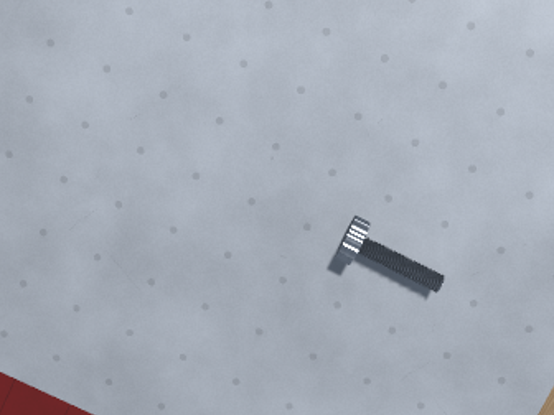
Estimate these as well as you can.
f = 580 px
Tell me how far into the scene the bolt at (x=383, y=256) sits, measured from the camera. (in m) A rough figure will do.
0.23 metres
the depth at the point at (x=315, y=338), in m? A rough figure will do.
0.26 metres
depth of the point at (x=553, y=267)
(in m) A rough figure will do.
0.23 metres
